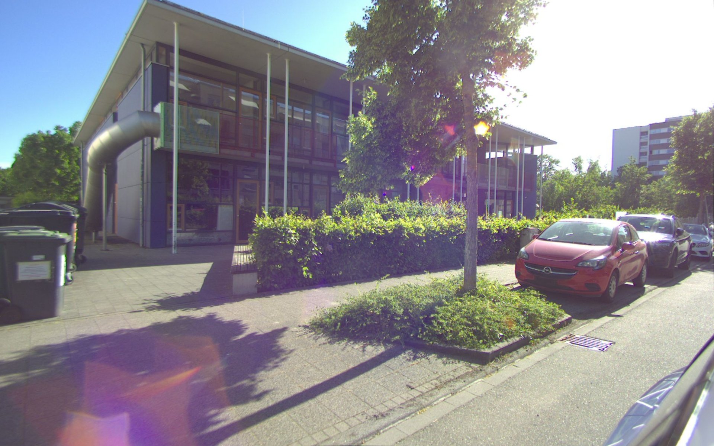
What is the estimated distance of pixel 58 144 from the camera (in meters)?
32.5

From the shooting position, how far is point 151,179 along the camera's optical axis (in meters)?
12.3

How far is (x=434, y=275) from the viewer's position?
27.2ft

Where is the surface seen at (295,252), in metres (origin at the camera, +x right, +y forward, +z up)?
(-1.02, 6.66, -0.59)

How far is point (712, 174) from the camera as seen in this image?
19.4 metres

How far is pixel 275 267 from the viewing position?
6341 mm

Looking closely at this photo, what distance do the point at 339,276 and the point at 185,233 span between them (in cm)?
813

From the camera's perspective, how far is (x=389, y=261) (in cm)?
847

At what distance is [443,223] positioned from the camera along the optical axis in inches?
389

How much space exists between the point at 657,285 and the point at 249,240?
8.93 m

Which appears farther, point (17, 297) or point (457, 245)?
point (457, 245)

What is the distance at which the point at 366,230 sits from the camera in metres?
7.99

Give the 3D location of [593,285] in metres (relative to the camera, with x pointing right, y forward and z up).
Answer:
(4.21, 6.45, -1.13)

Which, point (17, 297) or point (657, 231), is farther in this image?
point (657, 231)

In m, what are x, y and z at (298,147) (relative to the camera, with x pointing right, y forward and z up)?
(-2.16, 14.71, 2.74)

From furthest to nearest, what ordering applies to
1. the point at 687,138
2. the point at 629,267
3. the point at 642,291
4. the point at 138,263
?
the point at 687,138 → the point at 138,263 → the point at 642,291 → the point at 629,267

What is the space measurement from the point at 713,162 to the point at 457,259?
1866cm

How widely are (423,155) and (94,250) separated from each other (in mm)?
10548

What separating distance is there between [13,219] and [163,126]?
20.4 feet

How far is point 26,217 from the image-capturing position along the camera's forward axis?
612 cm

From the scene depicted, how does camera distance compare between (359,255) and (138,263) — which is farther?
(138,263)

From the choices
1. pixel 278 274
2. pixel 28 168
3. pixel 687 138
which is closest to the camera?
pixel 278 274

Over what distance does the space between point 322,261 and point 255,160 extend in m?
8.97
